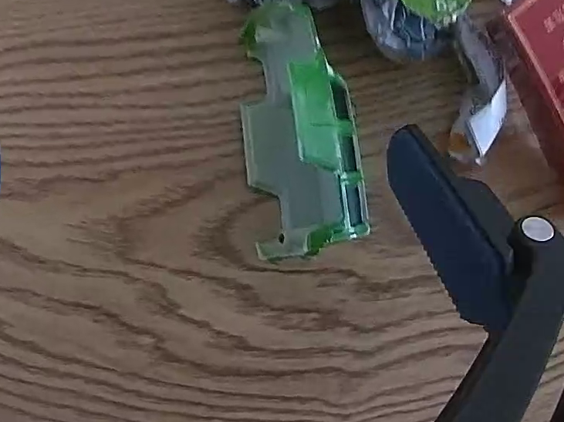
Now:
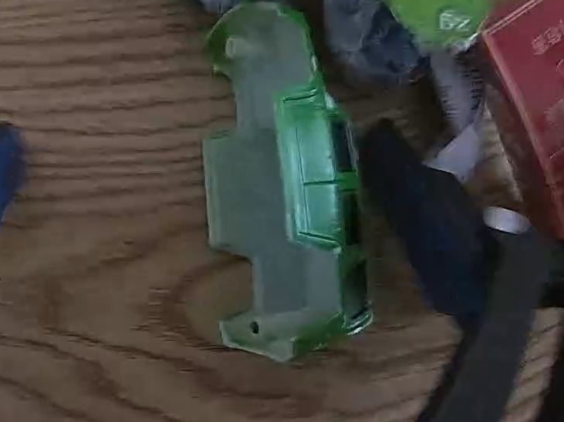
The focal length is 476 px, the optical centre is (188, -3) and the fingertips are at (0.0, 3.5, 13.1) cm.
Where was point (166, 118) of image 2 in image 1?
[213, 93]
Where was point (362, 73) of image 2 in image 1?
[394, 48]
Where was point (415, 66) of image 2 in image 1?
[433, 39]
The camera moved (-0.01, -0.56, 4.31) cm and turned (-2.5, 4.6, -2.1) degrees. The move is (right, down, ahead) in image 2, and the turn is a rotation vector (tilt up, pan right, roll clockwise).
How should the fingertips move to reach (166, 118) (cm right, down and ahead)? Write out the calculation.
Same point in image 1: (213, 93)
Lens distortion: small
With the camera's turn undone = (213, 93) rotated by (2.5, -4.6, 2.1) degrees = (172, 72)
Shift in y = 72 - 118 = -46 px
Pixels from centre = 72 - (-3) = 75 px
Depth = (focal length · move down - pixels from centre · move ahead) / shift = (476 · (-0.56) - 75 · 4.31) / (-46) = (-266.56 - 323.25) / (-46) = -589.81 / (-46) = 12.8 cm
Right of the camera = (x - centre x) · depth / focal length = (166 - 188) · 12.8 / 476 = -0.6 cm
Down from the camera = (y - centre y) · depth / focal length = (118 - (-3)) · 12.8 / 476 = 3.3 cm
Offset = (right, down, depth) - fingertips = (-0.6, 3.3, 12.8) - (0.0, 3.5, 13.1) = (-0.6, -0.2, -0.3) cm
Between the fingers? yes
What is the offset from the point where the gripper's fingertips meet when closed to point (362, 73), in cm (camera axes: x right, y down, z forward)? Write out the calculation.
Same point in image 1: (394, 48)
Lens distortion: significant, but it mostly cancels in the depth
With the camera's turn undone = (394, 48) rotated by (2.5, -4.6, 2.1) degrees = (348, 32)
Shift in y = 32 - 73 = -41 px
Pixels from centre = 32 - (-3) = 35 px
Depth = (focal length · move down - pixels from centre · move ahead) / shift = (476 · (-0.56) - 35 · 4.31) / (-41) = (-266.56 - 150.85) / (-41) = -417.41 / (-41) = 10.2 cm
Right of the camera ≈ 4.0 cm
Down from the camera ≈ 1.7 cm
Offset = (right, down, depth) - fingertips = (4.0, 1.7, 10.2) - (0.0, 3.5, 13.1) = (4.0, -1.8, -2.9) cm
Between the fingers? no
